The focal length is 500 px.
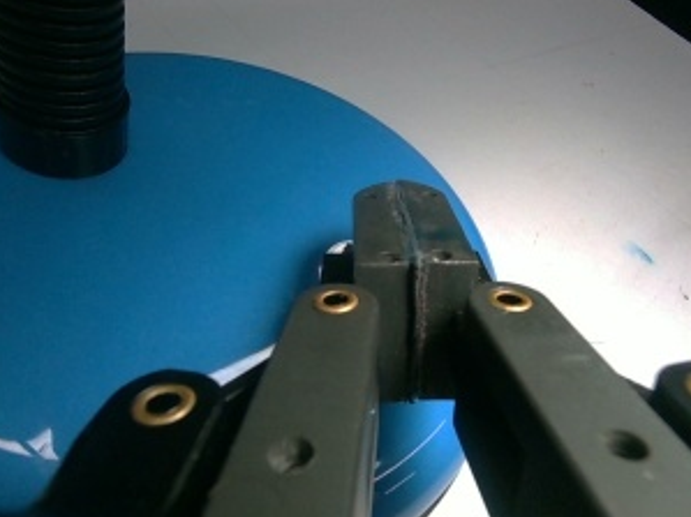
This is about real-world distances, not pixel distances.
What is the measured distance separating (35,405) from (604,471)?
83mm

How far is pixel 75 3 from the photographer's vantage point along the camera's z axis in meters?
0.086

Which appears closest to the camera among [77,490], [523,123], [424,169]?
[77,490]

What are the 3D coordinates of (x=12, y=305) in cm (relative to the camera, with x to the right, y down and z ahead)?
(-5.9, 0.8, 9.1)

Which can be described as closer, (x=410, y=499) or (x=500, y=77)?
(x=410, y=499)

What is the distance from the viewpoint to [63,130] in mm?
101

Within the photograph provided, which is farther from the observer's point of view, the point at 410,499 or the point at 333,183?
the point at 333,183

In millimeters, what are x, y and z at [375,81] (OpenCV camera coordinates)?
(13, -75, 212)

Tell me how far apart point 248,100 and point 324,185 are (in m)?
0.035

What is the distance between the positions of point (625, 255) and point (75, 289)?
0.185 metres

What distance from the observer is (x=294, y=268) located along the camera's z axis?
4.39 inches

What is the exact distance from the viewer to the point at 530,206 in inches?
7.51

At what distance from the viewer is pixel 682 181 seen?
0.238 m

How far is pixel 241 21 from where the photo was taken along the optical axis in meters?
0.209

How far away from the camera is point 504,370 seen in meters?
0.062

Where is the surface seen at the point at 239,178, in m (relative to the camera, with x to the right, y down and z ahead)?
(-0.026, -0.019, 0.123)

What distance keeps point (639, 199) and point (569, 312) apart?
0.090 meters

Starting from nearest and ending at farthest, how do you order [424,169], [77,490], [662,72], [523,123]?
[77,490], [424,169], [523,123], [662,72]

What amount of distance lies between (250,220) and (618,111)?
236 mm

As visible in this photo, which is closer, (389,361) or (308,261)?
(389,361)

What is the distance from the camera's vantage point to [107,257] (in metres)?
0.101

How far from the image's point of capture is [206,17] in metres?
0.204
